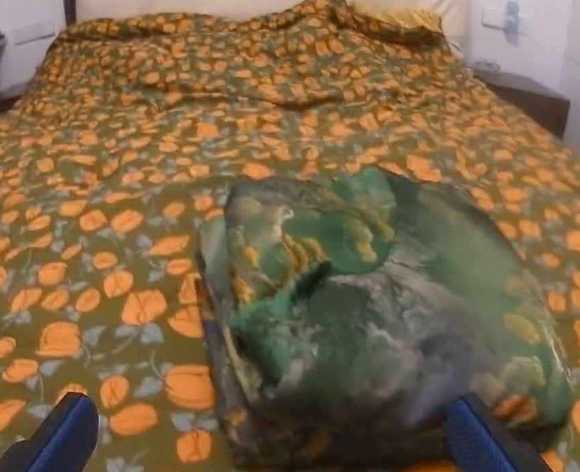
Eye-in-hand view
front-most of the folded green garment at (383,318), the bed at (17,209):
folded green garment
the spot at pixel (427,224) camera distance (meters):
0.332
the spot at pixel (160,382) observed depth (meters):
0.330
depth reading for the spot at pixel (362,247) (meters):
0.302
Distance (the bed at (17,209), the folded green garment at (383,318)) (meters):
0.603
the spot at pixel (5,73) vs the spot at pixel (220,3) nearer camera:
spot at pixel (220,3)
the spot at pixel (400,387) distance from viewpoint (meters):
0.212
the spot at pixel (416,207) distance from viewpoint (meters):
0.354
